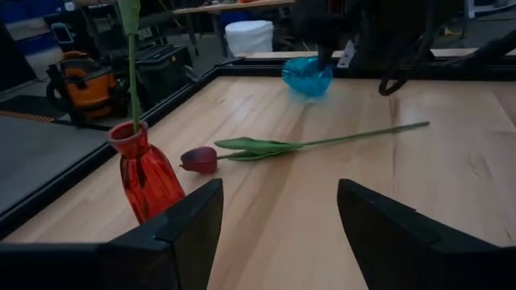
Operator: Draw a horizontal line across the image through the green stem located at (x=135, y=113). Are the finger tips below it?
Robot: Yes.
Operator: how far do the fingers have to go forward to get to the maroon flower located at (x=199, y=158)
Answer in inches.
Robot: 7.8 inches forward.
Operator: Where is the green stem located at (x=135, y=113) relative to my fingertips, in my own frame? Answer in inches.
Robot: 4.7 inches left, 0.2 inches up and 5.0 inches forward in the hand's frame.
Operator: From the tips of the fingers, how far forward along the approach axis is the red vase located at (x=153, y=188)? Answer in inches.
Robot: Still 4.7 inches.
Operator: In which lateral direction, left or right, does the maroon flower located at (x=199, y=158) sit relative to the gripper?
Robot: Should be left.
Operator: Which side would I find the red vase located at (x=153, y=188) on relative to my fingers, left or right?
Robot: Left, judging by the image.
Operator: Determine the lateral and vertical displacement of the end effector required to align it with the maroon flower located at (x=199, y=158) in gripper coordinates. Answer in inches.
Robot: In the tool frame, pointing the fingers straight at the maroon flower located at (x=199, y=158) calls for a shift of 3.3 inches left and 2.6 inches down.
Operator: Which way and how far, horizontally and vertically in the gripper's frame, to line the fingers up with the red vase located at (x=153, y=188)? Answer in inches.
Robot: Aligning the claw with the red vase located at (x=153, y=188) in the gripper frame takes 4.3 inches left and 2.6 inches down.
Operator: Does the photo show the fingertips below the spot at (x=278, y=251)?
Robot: No.
